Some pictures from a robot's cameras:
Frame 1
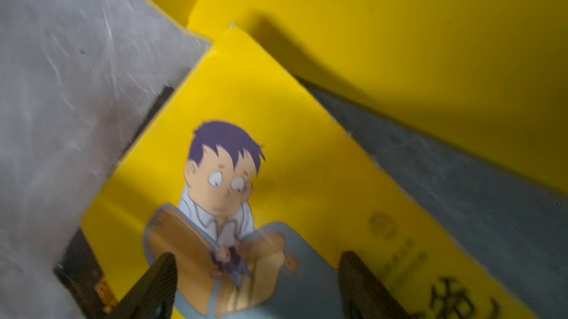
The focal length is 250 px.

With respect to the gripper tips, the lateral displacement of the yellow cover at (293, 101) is 1.8 cm to the right.
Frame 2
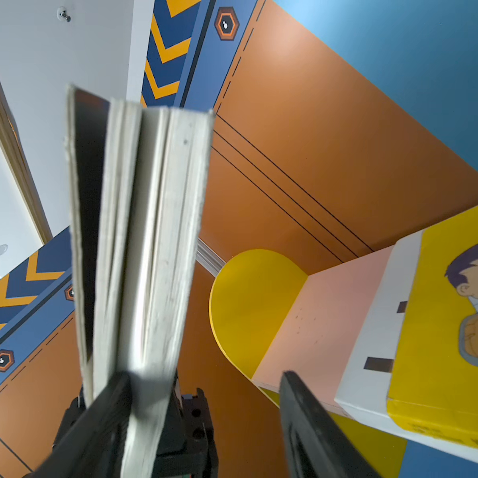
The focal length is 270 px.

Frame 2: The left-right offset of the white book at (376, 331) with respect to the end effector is 14.5 cm to the right.
